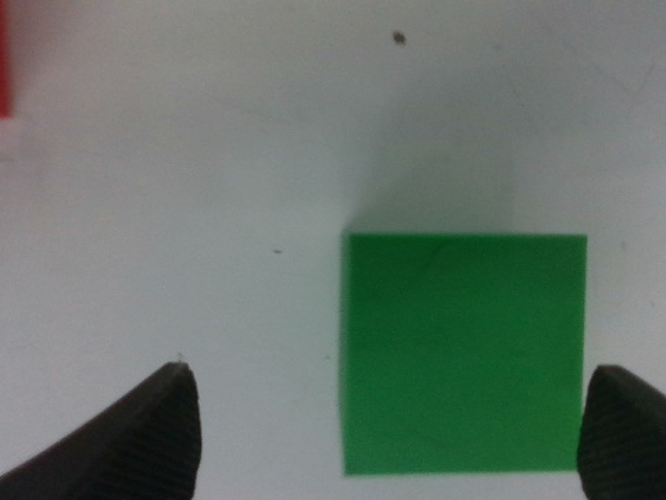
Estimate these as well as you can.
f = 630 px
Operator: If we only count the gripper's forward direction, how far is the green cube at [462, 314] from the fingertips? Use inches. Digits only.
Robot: 1.2
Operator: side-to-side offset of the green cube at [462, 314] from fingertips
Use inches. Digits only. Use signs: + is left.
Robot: -0.7
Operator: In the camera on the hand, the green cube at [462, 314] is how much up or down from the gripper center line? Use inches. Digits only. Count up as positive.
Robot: 0.2
